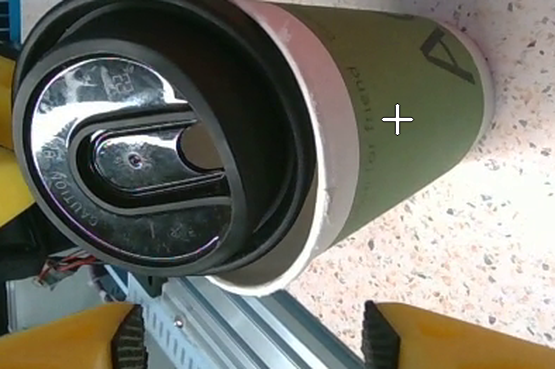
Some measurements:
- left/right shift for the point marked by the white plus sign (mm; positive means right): +40
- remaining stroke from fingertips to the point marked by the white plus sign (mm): 69
